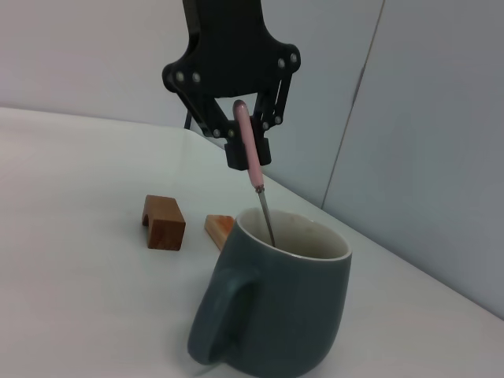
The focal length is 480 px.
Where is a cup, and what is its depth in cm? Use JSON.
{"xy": [276, 314], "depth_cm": 28.0}
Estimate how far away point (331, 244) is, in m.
0.32
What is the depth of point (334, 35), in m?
0.66
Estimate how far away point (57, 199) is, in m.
0.47
